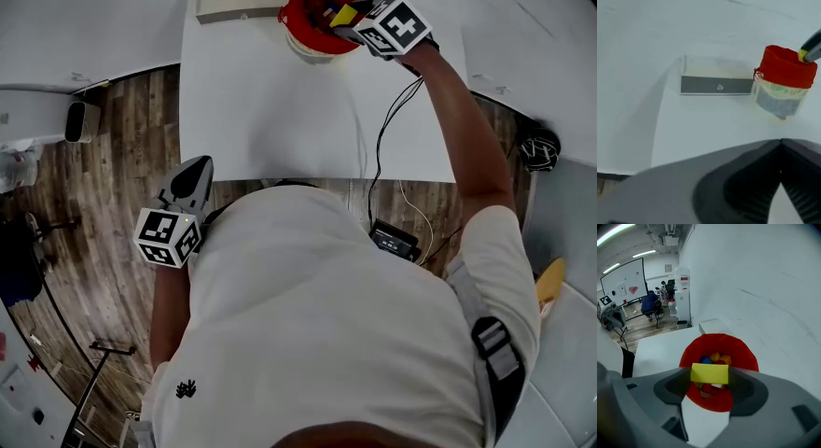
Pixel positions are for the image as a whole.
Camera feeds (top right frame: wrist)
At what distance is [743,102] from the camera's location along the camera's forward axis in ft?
1.629

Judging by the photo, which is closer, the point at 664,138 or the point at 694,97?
the point at 664,138

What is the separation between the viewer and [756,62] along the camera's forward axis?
589 millimetres

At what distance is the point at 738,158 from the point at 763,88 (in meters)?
0.366

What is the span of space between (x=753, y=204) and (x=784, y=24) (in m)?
0.637

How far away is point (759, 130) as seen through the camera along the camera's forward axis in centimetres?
40.0

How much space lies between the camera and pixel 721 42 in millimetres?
538

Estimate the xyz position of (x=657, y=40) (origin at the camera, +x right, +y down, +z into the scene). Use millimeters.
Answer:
(-193, -229, 522)

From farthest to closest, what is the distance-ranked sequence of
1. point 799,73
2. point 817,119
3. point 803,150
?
point 817,119 → point 799,73 → point 803,150

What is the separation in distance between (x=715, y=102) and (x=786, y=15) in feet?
1.465

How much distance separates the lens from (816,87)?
0.641 meters

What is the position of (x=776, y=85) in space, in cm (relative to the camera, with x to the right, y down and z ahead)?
(17.7, -6.8, 38.3)

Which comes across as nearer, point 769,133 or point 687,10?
point 769,133

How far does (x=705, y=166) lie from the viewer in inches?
3.59

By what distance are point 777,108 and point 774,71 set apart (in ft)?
0.371

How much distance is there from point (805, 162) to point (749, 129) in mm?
329

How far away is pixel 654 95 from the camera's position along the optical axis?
64.8cm

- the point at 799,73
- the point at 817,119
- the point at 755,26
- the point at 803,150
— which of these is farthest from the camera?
the point at 755,26

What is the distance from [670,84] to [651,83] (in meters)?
0.124

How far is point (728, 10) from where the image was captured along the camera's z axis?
1.534 ft

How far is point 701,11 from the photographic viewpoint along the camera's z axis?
468 mm

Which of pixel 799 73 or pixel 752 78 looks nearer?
pixel 799 73

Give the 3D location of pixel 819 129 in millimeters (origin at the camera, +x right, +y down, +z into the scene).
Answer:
(327, 75, 397)
